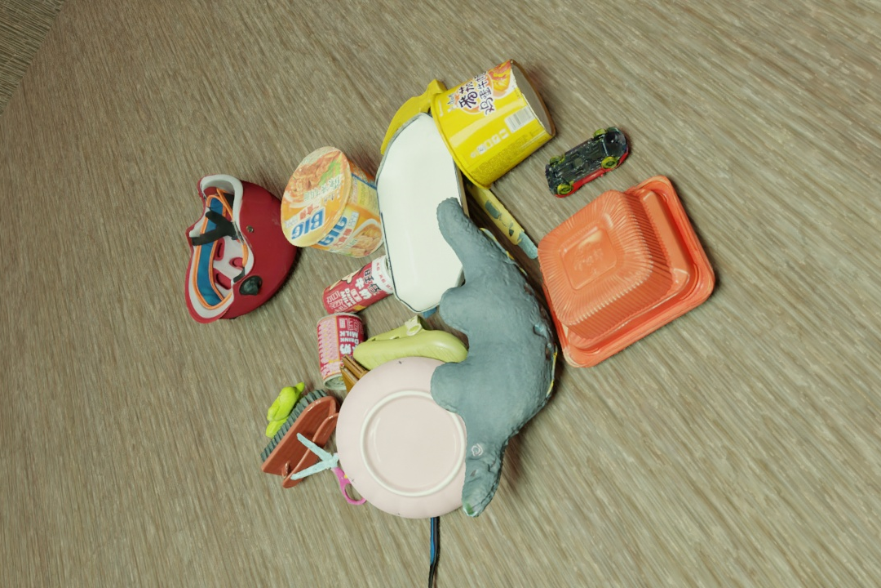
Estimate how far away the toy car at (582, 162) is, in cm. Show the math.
Edge pixels: (547, 183), (628, 137)
Real span across the view ~ 10.9 cm
Span in the image = sqrt((628 - 547)**2 + (183 - 137)**2) = 93 px
Focal length ~ 750 px
Depth = focal length * real span / span in the image = 750 * 10.9 / 93 = 87.9 cm
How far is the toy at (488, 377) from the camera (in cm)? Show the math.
Edge pixels: (478, 227), (468, 516)
Real span across the view ~ 32.1 cm
Span in the image = sqrt((478 - 468)**2 + (516 - 227)**2) = 289 px
Depth = focal length * real span / span in the image = 750 * 32.1 / 289 = 83.3 cm
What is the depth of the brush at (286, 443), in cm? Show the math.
Edge pixels: (333, 395), (274, 475)
Real span across the view ~ 14.1 cm
Span in the image = sqrt((333 - 274)**2 + (475 - 395)**2) = 99 px
Depth = focal length * real span / span in the image = 750 * 14.1 / 99 = 106.8 cm
